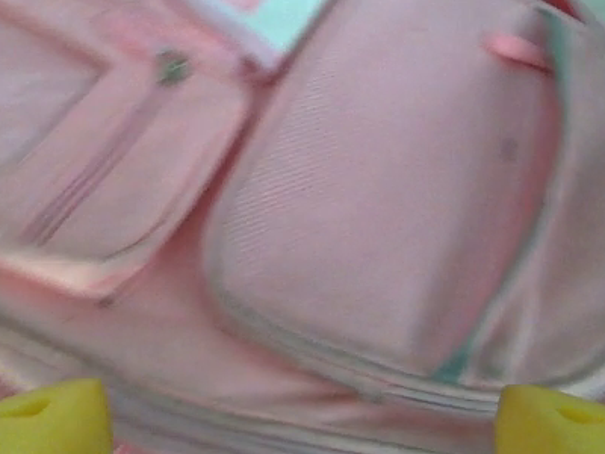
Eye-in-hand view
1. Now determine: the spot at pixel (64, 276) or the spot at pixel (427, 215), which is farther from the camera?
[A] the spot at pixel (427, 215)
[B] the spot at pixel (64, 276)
[A] the spot at pixel (427, 215)
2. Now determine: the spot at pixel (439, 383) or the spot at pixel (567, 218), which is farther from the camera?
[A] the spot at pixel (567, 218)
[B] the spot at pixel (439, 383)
[A] the spot at pixel (567, 218)
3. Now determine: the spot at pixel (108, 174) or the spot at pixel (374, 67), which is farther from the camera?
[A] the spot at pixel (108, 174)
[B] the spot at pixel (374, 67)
[B] the spot at pixel (374, 67)
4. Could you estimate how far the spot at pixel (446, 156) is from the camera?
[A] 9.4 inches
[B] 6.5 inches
[A] 9.4 inches
